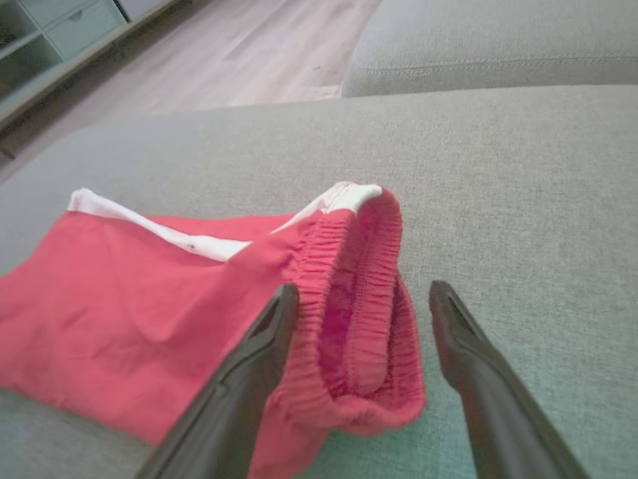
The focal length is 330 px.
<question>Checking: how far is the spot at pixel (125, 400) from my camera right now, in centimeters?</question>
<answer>16.5 cm</answer>
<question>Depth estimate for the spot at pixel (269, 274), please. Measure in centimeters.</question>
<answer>14.3 cm</answer>
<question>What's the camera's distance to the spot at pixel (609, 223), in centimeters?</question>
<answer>15.8 cm</answer>
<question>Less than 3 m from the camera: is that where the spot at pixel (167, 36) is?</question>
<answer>Yes</answer>
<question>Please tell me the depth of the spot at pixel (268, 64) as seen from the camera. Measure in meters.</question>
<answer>1.496 m</answer>
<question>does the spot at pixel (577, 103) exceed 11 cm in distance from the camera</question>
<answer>Yes</answer>
